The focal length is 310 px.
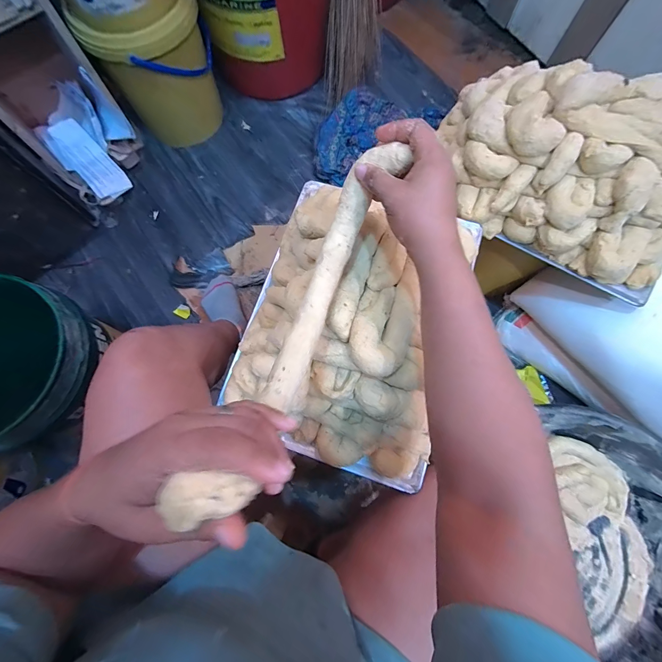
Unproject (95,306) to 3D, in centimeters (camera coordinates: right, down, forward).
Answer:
(-68.2, -7.2, 91.3)

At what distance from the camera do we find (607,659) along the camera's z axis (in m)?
0.605

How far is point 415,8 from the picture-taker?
1.041 metres

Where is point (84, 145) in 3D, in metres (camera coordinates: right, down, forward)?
(-0.667, -0.502, 0.853)

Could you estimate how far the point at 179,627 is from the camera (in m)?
0.237

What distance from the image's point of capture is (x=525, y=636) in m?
0.178

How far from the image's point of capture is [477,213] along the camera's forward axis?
1.767 ft

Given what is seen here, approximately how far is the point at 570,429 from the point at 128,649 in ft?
2.597

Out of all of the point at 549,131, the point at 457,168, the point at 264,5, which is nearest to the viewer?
the point at 549,131

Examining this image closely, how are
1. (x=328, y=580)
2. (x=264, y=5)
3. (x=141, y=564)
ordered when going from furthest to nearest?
(x=264, y=5)
(x=328, y=580)
(x=141, y=564)

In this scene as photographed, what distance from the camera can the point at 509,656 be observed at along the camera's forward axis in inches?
6.89

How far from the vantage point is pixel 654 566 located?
2.098 ft

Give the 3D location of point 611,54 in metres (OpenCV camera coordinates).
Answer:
(0.774, -0.762, 0.868)

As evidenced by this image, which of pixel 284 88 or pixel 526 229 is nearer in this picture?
pixel 526 229

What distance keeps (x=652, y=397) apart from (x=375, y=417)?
24.67 inches

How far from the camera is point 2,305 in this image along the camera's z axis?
59.3 centimetres

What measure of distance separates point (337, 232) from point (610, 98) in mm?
486

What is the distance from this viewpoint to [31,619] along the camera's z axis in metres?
0.215

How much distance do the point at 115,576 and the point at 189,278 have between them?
0.693m

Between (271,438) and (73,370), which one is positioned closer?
(271,438)

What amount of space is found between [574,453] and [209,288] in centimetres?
95.0

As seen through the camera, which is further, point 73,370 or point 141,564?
point 73,370

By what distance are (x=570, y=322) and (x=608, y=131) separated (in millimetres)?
372
